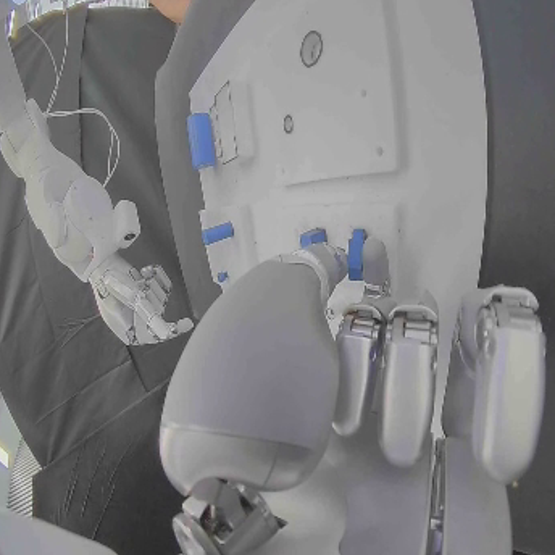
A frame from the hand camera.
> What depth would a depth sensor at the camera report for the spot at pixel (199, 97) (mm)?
Looks like 304 mm.
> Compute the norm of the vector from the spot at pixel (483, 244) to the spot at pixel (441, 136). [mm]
Approximately 55 mm.
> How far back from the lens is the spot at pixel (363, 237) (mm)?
That's 133 mm.
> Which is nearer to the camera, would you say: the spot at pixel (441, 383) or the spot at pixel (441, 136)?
The spot at pixel (441, 136), by the look of it.
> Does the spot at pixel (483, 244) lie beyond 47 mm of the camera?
Yes
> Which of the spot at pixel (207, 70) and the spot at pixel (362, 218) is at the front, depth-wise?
The closer one is the spot at pixel (362, 218).
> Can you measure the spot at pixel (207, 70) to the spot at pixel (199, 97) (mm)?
Around 45 mm.
